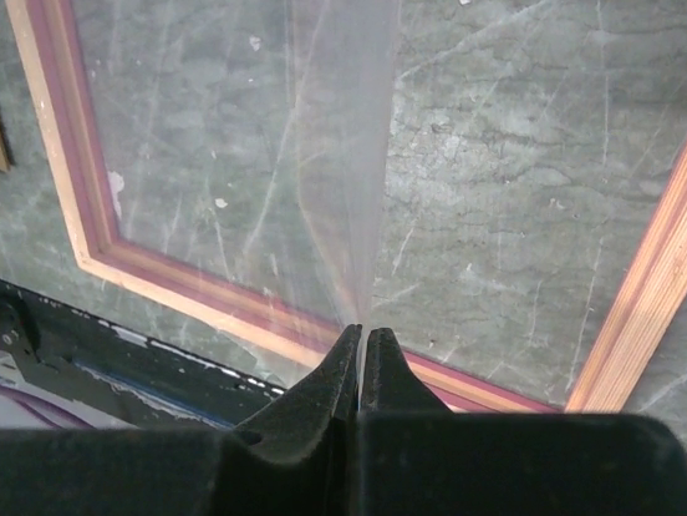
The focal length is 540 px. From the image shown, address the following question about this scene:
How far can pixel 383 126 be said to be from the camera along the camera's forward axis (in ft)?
0.79

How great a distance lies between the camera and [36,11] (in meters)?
0.30

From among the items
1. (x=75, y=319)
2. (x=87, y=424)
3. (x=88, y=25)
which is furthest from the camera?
(x=87, y=424)

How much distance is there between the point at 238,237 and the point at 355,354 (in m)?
0.21

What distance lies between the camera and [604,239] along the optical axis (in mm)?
217

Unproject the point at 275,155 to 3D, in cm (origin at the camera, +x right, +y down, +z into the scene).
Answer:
(-3.3, -5.1, 27.6)

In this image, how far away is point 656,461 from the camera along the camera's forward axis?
0.03 m

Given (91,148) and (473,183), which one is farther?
(91,148)

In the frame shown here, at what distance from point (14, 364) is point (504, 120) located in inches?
21.08

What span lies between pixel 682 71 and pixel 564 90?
0.130 feet

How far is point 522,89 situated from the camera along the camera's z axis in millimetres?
204

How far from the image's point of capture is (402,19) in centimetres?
21.3

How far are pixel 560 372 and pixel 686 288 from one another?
7.8 centimetres

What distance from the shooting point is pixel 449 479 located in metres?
0.03

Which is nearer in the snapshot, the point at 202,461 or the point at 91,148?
the point at 202,461

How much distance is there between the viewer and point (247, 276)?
0.33m

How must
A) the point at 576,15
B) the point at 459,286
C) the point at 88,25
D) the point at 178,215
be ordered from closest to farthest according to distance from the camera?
1. the point at 576,15
2. the point at 459,286
3. the point at 88,25
4. the point at 178,215

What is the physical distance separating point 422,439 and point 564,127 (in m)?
0.20

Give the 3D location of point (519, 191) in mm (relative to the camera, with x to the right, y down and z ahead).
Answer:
(75, -28, 225)

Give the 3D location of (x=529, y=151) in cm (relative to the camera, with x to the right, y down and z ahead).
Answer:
(7.6, -4.3, 21.5)

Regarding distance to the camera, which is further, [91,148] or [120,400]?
[120,400]

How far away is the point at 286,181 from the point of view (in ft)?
0.92

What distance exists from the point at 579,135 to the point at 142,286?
277 millimetres
